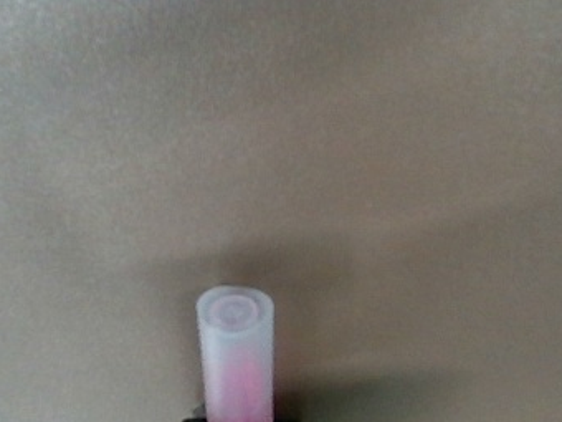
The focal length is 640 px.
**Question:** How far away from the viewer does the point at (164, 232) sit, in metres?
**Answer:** about 0.130 metres

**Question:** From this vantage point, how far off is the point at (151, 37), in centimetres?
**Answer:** about 10.8 centimetres

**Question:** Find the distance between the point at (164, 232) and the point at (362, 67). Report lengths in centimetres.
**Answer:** about 5.2 centimetres

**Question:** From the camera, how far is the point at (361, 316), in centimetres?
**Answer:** about 13.5 centimetres

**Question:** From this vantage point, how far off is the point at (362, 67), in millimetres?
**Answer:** about 106 millimetres

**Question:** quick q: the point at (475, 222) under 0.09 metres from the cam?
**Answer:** no

